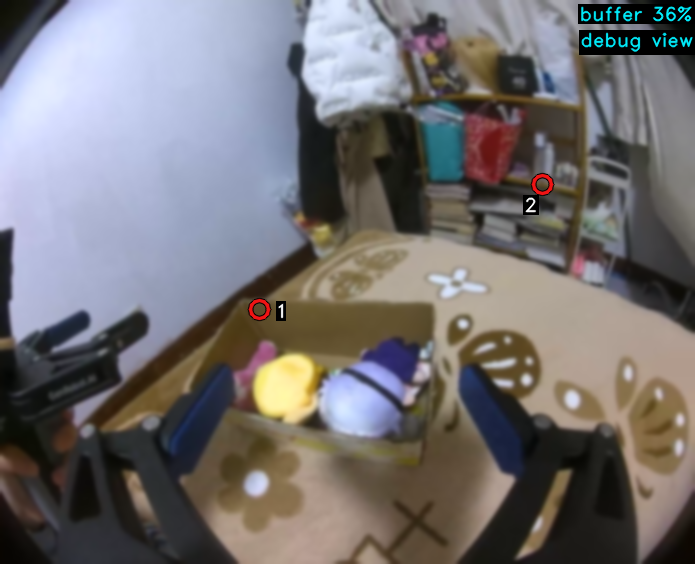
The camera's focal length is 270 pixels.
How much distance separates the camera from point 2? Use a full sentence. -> The distance from the camera to point 2 comes out to 74.5 centimetres.
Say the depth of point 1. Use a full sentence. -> In camera coordinates, point 1 has a depth of 33.6 centimetres.
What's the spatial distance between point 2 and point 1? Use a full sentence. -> The straight-line distance between point 2 and point 1 is 102.3 centimetres.
